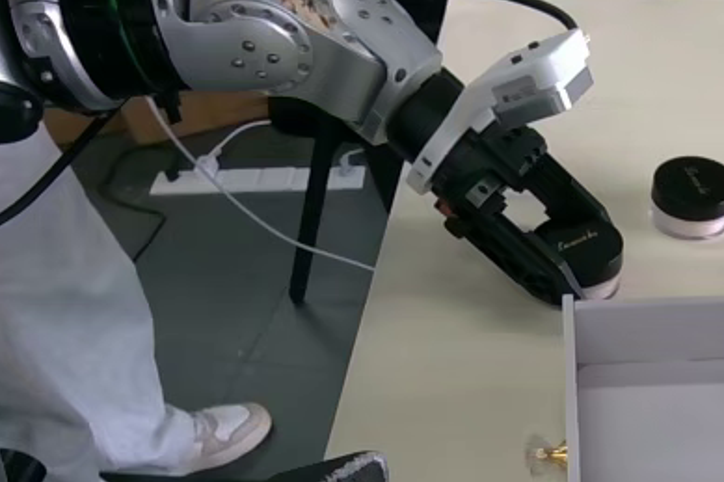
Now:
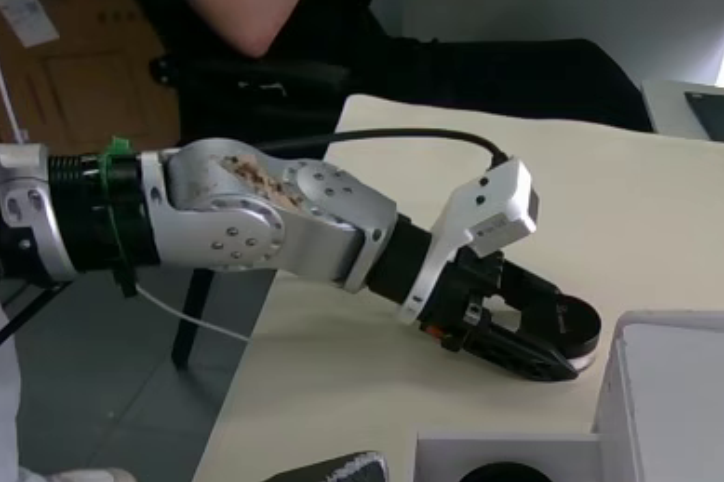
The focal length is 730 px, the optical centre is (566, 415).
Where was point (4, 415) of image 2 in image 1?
[150, 353]
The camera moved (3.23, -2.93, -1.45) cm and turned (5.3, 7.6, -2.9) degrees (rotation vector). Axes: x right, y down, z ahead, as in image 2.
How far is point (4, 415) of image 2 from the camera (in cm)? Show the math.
In image 1: (150, 353)
Lens distortion: too large to triangulate
Estimated depth ≈ 94.6 cm
